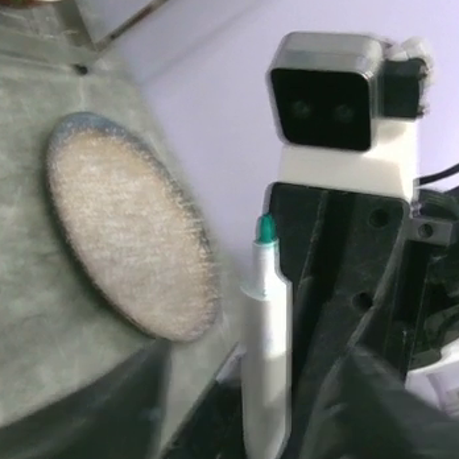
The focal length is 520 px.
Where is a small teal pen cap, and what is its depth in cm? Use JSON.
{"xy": [267, 230], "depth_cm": 13.1}
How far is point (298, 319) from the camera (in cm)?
19.0
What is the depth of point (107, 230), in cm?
52.1
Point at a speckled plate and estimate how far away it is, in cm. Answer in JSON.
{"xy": [132, 226], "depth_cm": 56.5}
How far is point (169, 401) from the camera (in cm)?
51.1
